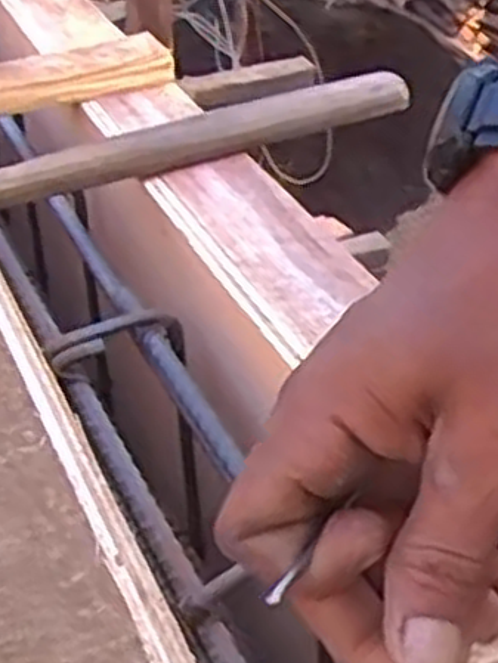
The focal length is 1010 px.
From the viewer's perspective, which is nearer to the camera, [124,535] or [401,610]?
[401,610]

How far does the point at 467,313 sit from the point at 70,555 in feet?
0.598

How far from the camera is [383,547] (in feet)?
0.856

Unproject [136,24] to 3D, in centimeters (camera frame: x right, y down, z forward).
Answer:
(-17.1, -46.9, 149.6)

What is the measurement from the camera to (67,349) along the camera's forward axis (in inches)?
19.48

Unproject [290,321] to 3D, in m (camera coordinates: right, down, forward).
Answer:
(0.019, -0.005, 0.464)

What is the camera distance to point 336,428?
25.5cm

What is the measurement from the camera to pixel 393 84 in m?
0.619

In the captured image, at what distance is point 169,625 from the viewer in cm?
33.7

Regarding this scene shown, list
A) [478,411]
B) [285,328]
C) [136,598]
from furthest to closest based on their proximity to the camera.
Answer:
[285,328] → [136,598] → [478,411]

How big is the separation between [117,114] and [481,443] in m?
0.453

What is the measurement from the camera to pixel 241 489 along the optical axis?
0.265 m

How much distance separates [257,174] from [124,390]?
14.8 centimetres

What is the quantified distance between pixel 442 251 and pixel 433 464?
53mm

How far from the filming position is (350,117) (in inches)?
23.95

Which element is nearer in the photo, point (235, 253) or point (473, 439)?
point (473, 439)

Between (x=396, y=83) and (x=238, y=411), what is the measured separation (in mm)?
227

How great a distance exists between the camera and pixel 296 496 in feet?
0.854

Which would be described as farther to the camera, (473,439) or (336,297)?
(336,297)

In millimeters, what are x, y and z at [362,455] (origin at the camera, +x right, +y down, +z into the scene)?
(28, 31, 255)

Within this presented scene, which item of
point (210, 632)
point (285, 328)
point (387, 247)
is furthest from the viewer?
point (387, 247)

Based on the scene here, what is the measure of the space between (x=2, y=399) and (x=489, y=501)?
0.792ft

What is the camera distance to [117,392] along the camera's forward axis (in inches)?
23.26
